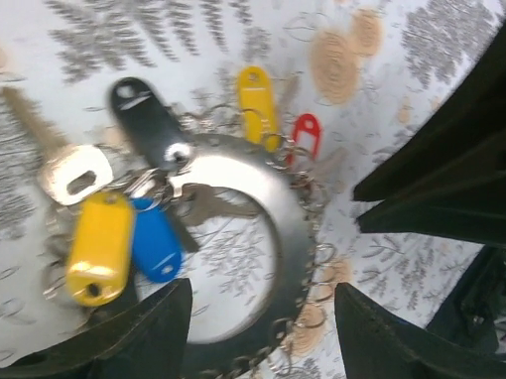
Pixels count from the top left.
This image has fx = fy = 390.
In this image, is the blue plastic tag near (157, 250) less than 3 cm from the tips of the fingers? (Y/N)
N
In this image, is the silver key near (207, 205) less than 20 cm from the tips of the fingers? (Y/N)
Y
